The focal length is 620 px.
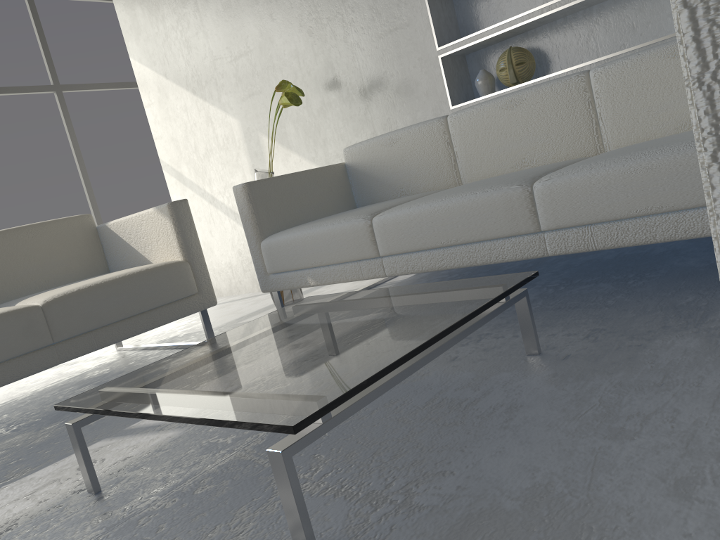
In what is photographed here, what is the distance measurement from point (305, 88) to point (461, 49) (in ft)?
2.91

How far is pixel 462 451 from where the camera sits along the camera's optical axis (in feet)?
3.40

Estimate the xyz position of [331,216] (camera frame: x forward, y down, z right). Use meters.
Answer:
(2.36, -0.20, -0.11)

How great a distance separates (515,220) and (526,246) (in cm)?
8

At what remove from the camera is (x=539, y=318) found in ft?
5.56

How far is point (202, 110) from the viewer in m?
3.71

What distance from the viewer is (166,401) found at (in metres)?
1.08

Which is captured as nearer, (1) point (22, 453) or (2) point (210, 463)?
(2) point (210, 463)

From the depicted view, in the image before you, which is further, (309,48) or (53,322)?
(309,48)

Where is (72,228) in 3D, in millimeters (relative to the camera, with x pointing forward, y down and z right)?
(2693, -181, -1241)

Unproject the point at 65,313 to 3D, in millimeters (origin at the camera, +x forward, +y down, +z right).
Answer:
(2037, 141, -964)

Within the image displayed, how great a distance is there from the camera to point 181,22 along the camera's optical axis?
3.62m

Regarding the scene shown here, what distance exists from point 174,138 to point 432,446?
132 inches

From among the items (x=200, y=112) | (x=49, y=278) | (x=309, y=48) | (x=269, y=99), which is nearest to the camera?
(x=49, y=278)

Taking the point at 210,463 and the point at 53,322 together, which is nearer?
the point at 210,463

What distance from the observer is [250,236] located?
245 cm

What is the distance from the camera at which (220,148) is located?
3.69 m

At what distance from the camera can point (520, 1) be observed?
2.59m

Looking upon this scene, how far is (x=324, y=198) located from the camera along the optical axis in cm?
271

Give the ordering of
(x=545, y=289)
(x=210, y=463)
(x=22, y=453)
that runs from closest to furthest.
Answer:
(x=210, y=463)
(x=22, y=453)
(x=545, y=289)

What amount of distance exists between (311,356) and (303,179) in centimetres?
160

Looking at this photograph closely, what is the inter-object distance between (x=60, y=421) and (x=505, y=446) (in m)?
1.48

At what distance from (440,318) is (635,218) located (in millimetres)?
682
